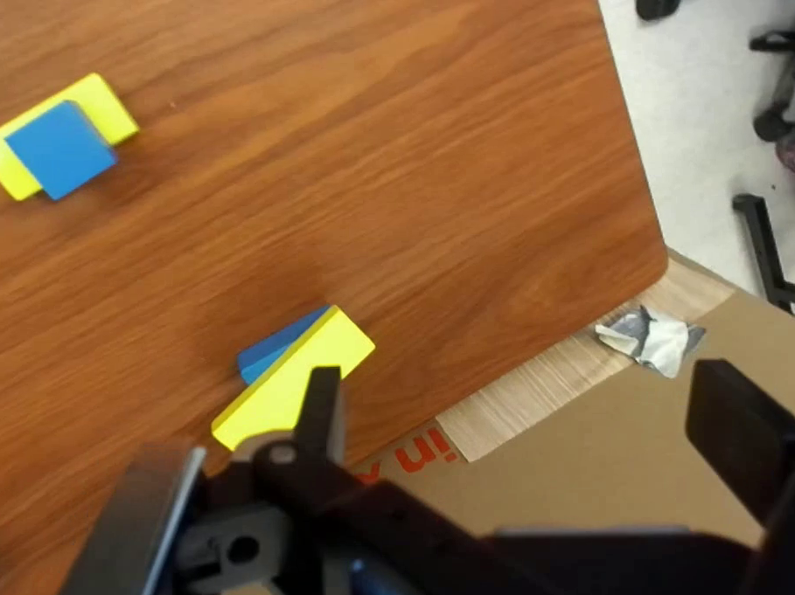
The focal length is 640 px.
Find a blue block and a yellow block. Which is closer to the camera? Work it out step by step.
Blue block: pixel (58, 145), depth ≈ 25.0 cm
Yellow block: pixel (334, 343), depth ≈ 31.8 cm
Depths: 25.0 < 31.8
Closer to the camera: blue block
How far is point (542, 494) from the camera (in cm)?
34.9
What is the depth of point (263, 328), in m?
0.35
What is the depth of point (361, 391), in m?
0.39
